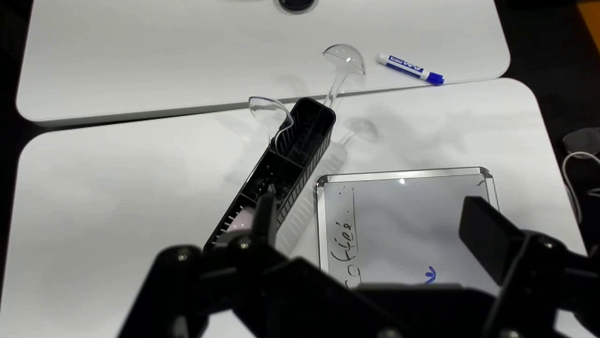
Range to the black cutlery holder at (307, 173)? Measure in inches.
20.4 in
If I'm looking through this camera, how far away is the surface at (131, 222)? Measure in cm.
56.3 cm
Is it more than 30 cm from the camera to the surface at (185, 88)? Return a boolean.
True
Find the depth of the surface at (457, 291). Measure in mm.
95 mm
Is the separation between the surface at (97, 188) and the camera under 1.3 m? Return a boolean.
True
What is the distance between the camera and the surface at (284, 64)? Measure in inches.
25.2 in
